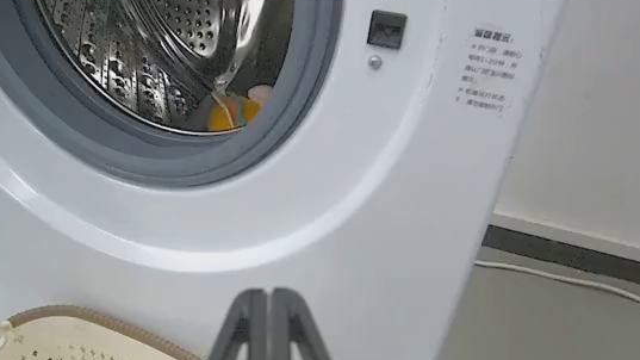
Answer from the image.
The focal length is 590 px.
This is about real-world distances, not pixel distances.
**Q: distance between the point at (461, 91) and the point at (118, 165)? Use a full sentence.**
As the crow flies, the point at (461, 91) to the point at (118, 165) is 30.7 cm.

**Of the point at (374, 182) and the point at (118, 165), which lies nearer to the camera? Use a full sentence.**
Looking at the point at (374, 182) and the point at (118, 165), what sits nearer the lens is the point at (374, 182).

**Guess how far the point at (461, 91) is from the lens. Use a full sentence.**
The camera sees the point at (461, 91) at a depth of 38.8 cm.

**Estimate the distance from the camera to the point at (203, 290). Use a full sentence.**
The distance from the camera to the point at (203, 290) is 54.1 cm.

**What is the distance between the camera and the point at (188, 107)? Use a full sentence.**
Along the camera's viewing axis, the point at (188, 107) is 84.2 cm out.

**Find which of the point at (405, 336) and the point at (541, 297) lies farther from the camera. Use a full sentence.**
Seen from the camera, of the point at (405, 336) and the point at (541, 297) the further one is the point at (541, 297).

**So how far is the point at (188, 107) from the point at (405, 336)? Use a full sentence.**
In the real scene, the point at (188, 107) and the point at (405, 336) are separated by 49.5 cm, point to point.

